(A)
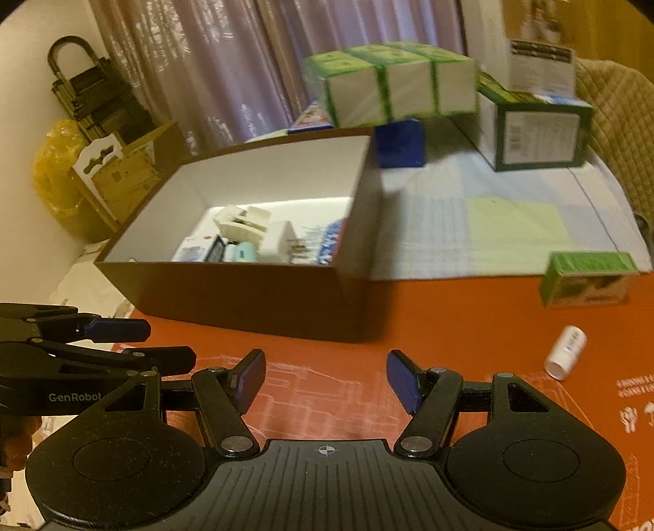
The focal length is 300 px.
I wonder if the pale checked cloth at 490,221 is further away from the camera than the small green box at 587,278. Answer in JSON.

{"estimate": true}

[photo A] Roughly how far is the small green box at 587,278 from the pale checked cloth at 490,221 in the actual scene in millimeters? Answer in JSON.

{"estimate_mm": 165}

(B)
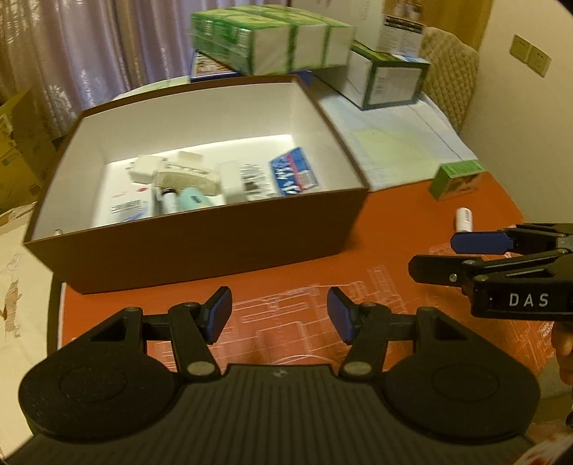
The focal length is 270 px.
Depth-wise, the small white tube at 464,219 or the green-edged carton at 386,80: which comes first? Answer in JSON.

{"estimate": "small white tube"}

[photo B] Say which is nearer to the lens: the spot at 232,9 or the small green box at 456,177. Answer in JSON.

{"estimate": "small green box at 456,177"}

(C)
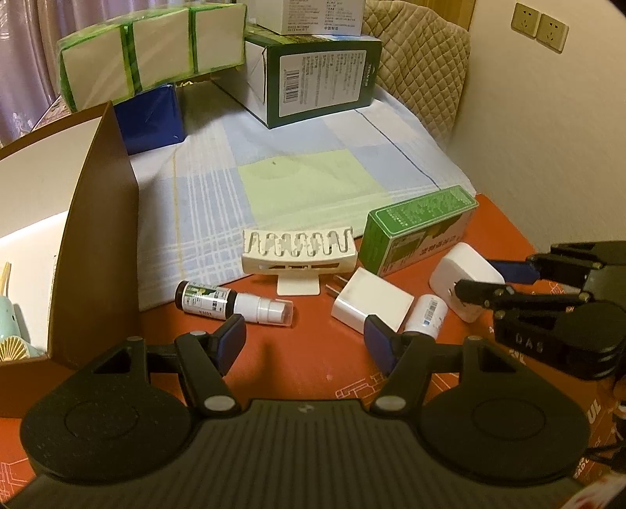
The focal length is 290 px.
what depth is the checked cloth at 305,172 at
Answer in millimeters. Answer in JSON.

{"estimate_mm": 329}

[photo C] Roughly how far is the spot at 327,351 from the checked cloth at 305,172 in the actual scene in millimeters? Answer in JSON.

{"estimate_mm": 204}

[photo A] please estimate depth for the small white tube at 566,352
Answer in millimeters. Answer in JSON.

{"estimate_mm": 205}

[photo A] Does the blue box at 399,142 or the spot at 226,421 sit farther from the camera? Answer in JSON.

{"estimate": "blue box at 399,142"}

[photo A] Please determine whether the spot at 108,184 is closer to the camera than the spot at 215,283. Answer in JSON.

{"estimate": false}

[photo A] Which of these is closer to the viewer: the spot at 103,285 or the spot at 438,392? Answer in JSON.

{"estimate": "spot at 438,392"}

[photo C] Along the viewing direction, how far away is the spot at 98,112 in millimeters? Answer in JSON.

{"estimate_mm": 207}

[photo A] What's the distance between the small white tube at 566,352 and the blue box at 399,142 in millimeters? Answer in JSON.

{"estimate_mm": 388}

